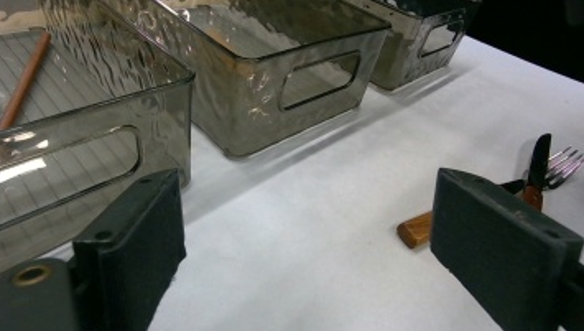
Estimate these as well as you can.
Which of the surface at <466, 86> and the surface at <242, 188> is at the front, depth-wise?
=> the surface at <242, 188>
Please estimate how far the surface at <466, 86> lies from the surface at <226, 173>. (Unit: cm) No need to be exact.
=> 31 cm
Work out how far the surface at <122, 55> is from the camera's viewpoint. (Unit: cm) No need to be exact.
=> 22 cm
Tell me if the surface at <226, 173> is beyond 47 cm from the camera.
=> no
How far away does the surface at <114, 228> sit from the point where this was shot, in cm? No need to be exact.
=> 7 cm
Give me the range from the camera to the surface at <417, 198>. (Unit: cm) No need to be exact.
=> 25 cm
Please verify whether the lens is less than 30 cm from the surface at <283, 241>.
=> yes
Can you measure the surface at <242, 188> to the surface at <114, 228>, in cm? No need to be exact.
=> 16 cm
